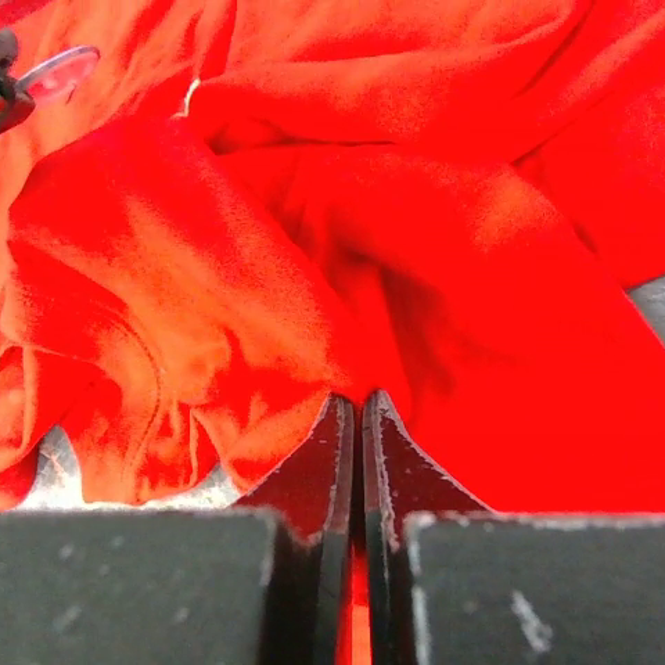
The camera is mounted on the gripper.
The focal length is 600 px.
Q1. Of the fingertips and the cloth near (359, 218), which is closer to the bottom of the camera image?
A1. The fingertips.

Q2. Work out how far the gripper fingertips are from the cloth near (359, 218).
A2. 6.6 centimeters.

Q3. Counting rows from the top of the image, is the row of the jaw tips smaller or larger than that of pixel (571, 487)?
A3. Smaller.

